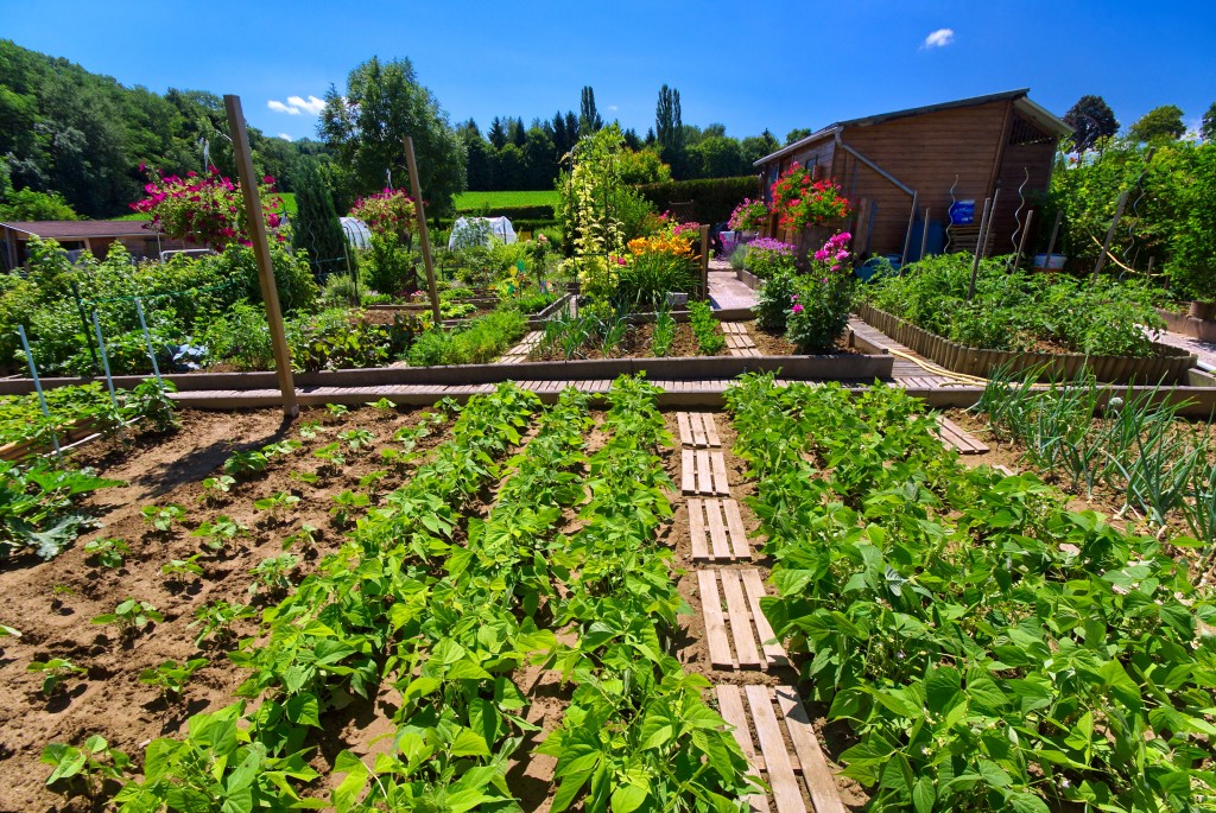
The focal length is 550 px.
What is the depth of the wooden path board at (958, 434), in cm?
406.1
